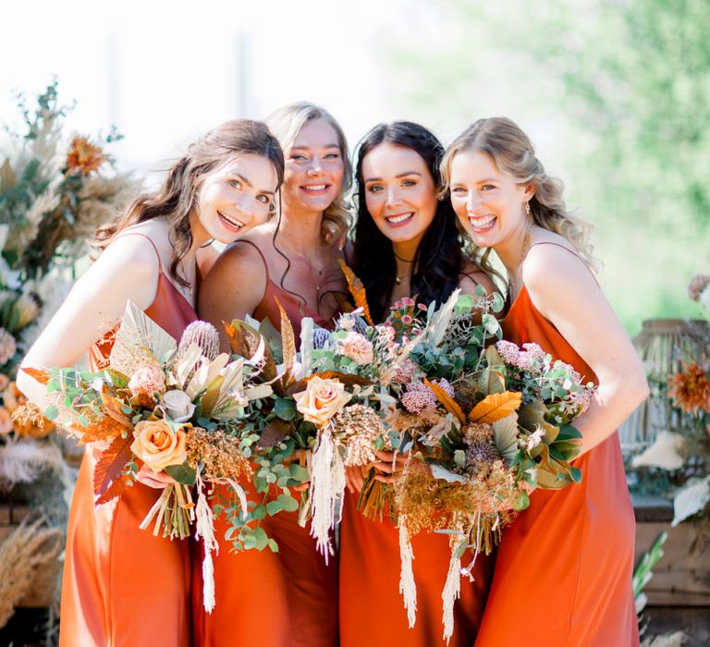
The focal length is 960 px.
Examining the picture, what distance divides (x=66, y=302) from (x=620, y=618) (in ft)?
6.66

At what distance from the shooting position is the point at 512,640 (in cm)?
301

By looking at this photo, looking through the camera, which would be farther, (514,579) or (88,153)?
(88,153)

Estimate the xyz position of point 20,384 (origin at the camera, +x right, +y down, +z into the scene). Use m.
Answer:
(-1.02, 0.19, 2.94)

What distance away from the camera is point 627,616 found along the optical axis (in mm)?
3145

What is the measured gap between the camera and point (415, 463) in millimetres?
2822

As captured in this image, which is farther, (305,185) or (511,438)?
(305,185)

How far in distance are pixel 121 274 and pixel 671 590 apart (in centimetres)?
310

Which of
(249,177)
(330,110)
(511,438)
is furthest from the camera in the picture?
(330,110)

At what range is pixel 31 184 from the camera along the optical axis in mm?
4508

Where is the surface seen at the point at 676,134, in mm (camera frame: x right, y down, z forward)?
(3688, -2170, 11023)

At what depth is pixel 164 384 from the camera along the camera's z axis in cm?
265

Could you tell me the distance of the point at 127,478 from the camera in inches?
111

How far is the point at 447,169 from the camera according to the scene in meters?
3.46

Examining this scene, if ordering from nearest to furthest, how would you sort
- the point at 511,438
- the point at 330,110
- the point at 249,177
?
the point at 511,438, the point at 249,177, the point at 330,110

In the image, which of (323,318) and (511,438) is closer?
(511,438)

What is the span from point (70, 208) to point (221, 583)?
2229 mm

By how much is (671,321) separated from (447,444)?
2.33m

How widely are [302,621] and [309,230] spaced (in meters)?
1.54

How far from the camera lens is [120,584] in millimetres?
2910

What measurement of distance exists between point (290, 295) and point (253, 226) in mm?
367

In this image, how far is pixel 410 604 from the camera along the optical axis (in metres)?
2.89

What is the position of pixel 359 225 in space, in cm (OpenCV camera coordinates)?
(2, -40, 398)
